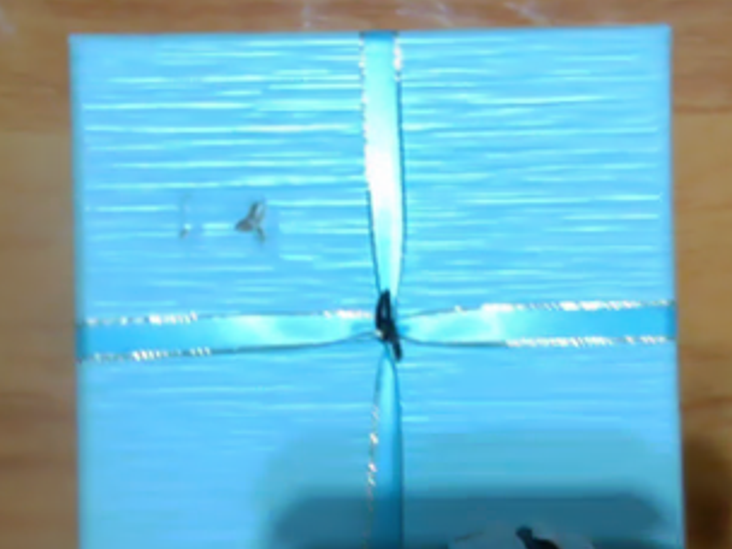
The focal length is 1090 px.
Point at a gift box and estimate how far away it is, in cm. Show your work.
Pixel: (379, 282)
Opposite edges: (78, 338), (675, 328)
Size in the image = √((675 − 78)² + (338 − 328)²) = 597 px
True size ≈ 14.8 cm
Depth = focal length × true size ÷ size in the image = 1090 × 14.8 ÷ 597 = 27.0 cm
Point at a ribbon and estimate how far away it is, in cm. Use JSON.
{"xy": [514, 323], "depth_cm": 27.0}
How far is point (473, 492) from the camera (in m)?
0.270
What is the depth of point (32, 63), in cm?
34.8
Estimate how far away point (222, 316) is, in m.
0.270
